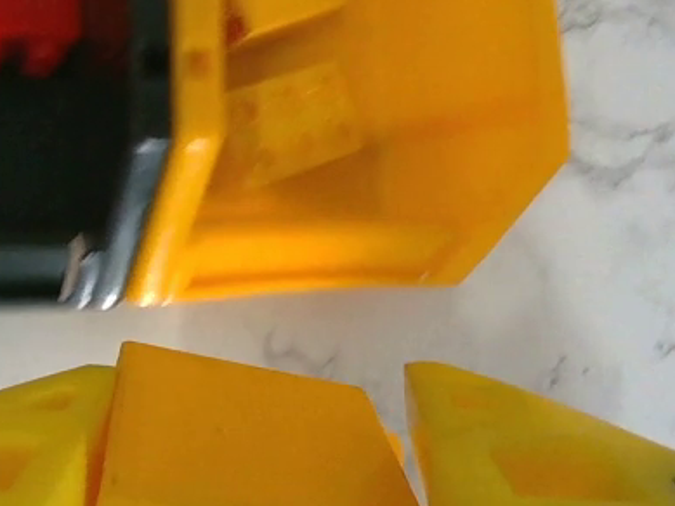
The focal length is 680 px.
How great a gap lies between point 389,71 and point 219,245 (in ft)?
0.367

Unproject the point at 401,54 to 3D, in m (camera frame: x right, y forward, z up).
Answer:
(0.023, 0.250, 0.073)

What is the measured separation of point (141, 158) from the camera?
0.144 metres

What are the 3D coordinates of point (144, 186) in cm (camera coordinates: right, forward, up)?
(-4.4, 15.2, 1.5)

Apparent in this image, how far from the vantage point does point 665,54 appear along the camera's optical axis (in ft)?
1.190

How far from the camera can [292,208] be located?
23.8 cm

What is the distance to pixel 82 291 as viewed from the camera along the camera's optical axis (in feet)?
0.571

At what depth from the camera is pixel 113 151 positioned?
15.5 centimetres

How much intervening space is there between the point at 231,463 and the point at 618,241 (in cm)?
30.1

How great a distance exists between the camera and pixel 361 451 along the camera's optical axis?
73mm

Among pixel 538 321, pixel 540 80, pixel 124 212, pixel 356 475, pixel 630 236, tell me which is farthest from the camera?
pixel 630 236

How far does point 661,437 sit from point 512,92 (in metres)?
0.220

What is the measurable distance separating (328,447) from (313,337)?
16.8 centimetres

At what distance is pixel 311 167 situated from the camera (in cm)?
22.7

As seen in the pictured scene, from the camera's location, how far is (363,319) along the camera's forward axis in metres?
0.263

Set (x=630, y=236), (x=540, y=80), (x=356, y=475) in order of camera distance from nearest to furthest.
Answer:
(x=356, y=475) → (x=540, y=80) → (x=630, y=236)

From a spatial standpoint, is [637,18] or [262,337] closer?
[262,337]

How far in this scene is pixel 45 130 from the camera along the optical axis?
0.194m

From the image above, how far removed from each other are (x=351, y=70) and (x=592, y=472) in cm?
20.6

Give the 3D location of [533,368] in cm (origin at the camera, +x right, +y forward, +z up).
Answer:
(8.3, 31.0, -4.9)

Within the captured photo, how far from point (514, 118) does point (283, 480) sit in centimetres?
16.4

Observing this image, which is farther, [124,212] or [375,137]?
[375,137]

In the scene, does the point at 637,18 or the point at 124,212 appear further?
the point at 637,18
